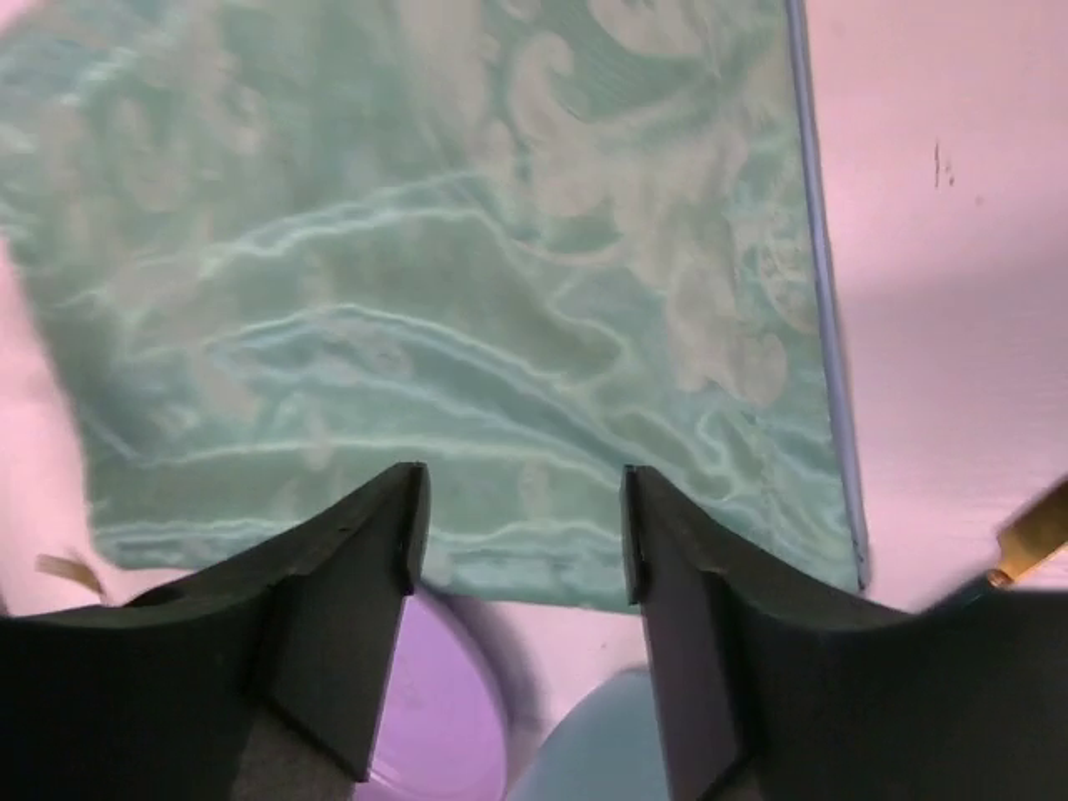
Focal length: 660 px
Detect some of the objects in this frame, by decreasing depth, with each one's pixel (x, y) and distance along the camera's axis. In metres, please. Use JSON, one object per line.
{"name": "purple bowl", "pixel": [443, 728], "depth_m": 0.404}
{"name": "green patterned cloth", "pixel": [272, 256], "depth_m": 0.363}
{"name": "light blue bowl", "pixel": [608, 746], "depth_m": 0.271}
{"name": "brush with wooden handle", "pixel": [1035, 536], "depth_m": 0.232}

